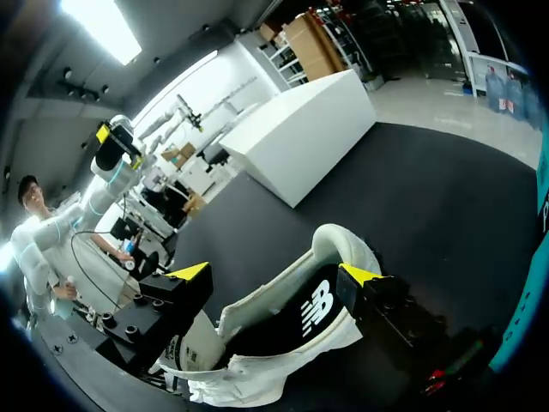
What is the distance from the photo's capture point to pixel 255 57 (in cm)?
363.5

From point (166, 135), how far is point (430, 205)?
8.229 ft

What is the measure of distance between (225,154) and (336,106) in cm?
124.6

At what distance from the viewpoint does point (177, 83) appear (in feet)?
10.733

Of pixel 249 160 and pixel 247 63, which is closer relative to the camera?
pixel 249 160

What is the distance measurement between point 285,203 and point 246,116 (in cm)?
133.0

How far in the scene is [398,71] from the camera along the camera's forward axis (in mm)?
2212

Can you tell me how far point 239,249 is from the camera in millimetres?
364

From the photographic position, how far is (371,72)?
88.69 inches

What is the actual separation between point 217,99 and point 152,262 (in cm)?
396.9

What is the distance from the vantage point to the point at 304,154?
0.311 metres

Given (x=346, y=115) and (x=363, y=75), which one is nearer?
(x=346, y=115)

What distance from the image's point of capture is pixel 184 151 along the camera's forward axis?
3.673m

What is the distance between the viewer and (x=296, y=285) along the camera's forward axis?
0.159 metres

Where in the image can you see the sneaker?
(292, 330)

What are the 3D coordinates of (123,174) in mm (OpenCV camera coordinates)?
(-494, -89, 434)

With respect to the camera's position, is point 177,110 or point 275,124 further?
point 177,110

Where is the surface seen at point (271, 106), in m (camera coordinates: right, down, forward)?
(-0.010, -0.268, 0.464)
